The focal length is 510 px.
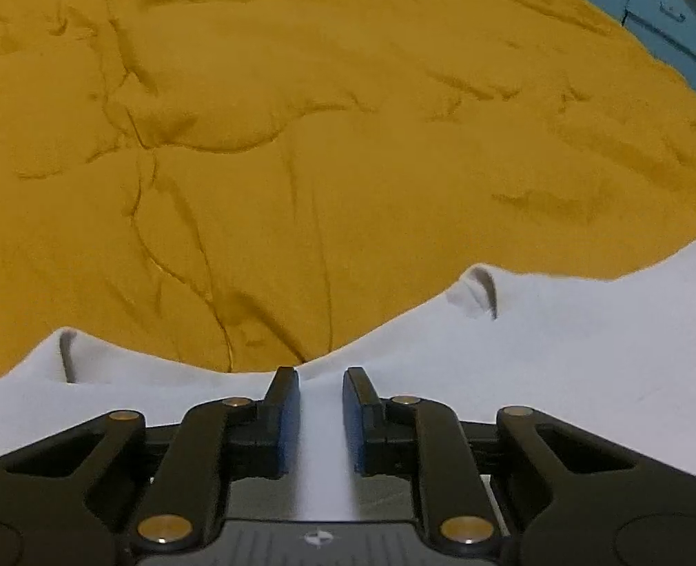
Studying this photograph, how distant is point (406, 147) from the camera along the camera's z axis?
0.890 ft

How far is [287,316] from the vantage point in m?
0.18

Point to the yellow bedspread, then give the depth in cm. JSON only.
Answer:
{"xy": [247, 107], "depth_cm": 27.9}

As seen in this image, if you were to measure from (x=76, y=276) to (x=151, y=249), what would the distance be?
0.109 feet

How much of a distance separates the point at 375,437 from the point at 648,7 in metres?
1.81

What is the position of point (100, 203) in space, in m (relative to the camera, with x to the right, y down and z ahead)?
(-0.112, -0.036, 0.210)

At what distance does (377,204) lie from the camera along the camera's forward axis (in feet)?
0.77

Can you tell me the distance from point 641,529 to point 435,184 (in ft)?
0.70

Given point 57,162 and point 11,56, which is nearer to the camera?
point 57,162

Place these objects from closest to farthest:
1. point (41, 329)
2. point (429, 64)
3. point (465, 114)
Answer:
point (41, 329) < point (465, 114) < point (429, 64)

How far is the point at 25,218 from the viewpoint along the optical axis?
19.5 centimetres

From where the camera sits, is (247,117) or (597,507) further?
(247,117)

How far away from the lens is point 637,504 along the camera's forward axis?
0.196ft

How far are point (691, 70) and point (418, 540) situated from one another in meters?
1.70

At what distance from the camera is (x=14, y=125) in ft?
0.80

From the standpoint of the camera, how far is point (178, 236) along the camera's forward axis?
8.04 inches

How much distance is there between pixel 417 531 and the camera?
0.06 m

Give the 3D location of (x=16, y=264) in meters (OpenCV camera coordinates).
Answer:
(-0.134, -0.006, 0.176)
